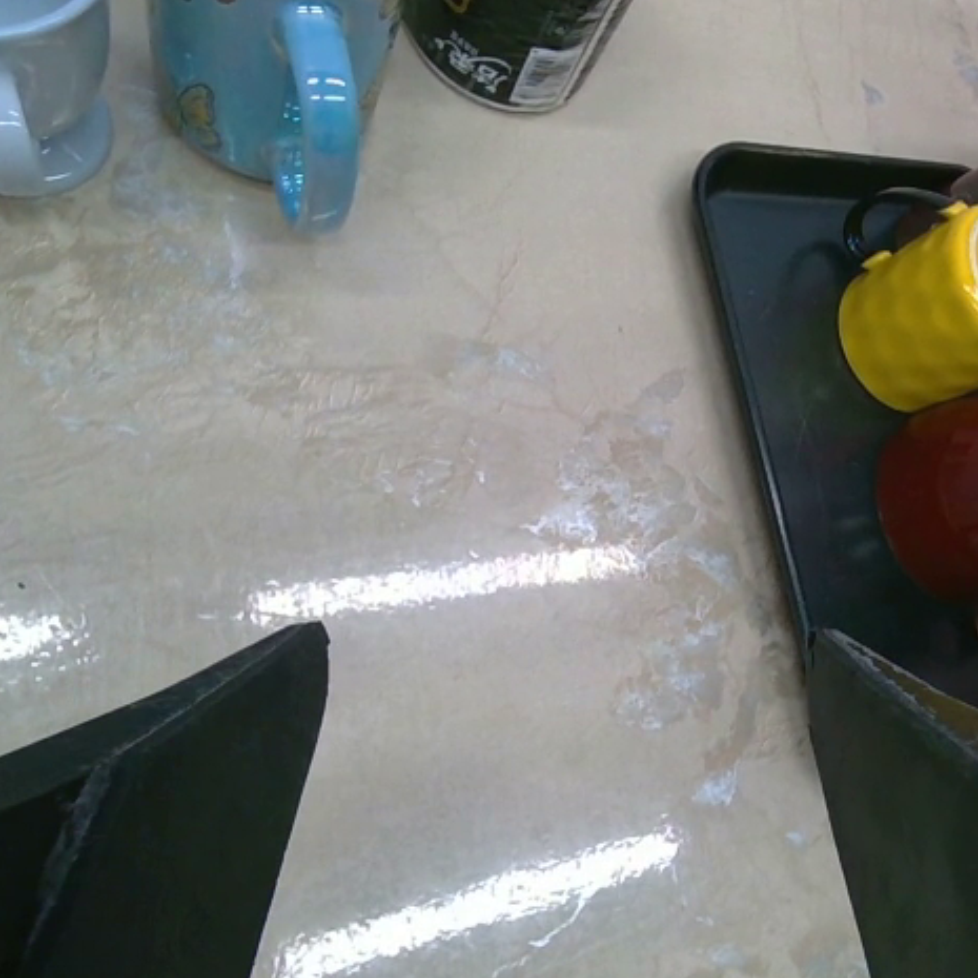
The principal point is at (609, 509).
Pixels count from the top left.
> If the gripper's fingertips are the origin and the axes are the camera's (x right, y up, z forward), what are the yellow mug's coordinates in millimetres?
(172, 120, 252)
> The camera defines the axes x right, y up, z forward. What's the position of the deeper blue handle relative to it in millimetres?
(-91, 120, 258)
